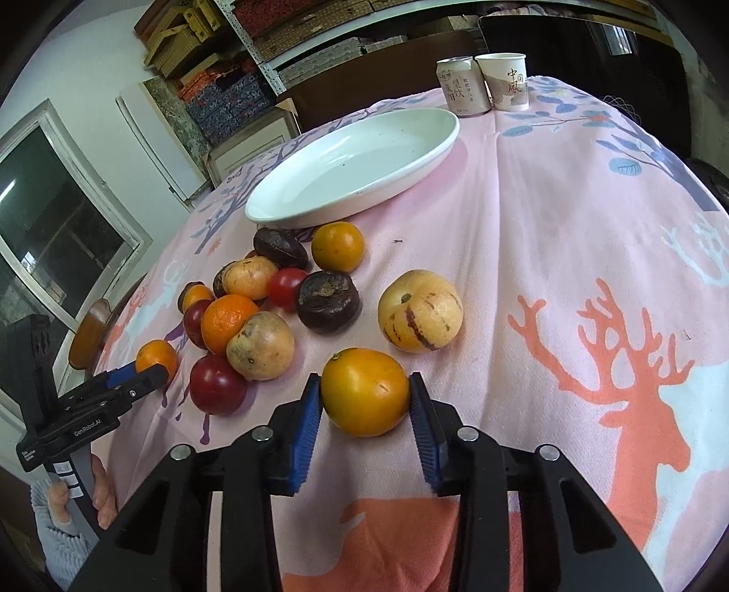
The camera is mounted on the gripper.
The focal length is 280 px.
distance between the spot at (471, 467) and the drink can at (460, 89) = 417 mm.
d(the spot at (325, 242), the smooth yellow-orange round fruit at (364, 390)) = 112 mm.
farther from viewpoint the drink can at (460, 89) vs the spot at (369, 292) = The drink can at (460, 89).
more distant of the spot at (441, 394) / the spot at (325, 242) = The spot at (325, 242).
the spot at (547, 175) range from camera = 168 mm.
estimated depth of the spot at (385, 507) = 97 mm.
